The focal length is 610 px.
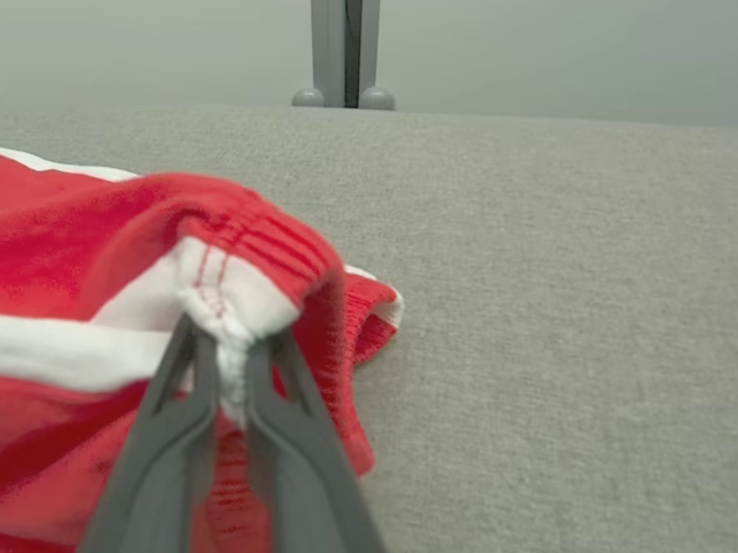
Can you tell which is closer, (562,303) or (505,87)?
(562,303)

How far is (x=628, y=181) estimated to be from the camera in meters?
0.342

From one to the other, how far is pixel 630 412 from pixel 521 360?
0.038 metres

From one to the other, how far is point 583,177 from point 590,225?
47 millimetres

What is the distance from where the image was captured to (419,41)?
670 millimetres

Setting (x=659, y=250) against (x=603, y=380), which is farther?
(x=659, y=250)

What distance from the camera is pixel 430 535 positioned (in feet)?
0.603

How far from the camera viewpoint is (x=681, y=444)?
214 millimetres

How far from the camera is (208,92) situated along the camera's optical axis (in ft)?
2.328

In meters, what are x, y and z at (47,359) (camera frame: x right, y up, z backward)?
(-0.057, -0.015, -0.099)

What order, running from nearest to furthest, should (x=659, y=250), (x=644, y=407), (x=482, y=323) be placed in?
(x=644, y=407) < (x=482, y=323) < (x=659, y=250)

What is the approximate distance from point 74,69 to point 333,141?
51.2 cm

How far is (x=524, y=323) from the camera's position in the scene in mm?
252

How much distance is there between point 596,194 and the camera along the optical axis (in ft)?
1.075

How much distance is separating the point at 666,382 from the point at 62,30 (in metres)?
0.729

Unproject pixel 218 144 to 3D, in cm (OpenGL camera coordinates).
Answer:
(-9.3, 8.3, -36.8)

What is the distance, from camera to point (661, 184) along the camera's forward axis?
13.40 inches

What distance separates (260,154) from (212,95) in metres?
0.402

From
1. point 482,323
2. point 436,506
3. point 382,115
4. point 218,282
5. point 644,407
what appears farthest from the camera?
point 382,115

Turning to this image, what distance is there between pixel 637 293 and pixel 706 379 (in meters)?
0.045

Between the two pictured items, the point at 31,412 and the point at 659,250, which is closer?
the point at 31,412

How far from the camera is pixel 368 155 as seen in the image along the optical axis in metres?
0.360

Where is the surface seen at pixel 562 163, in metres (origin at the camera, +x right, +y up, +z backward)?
(0.102, 0.061, -0.357)
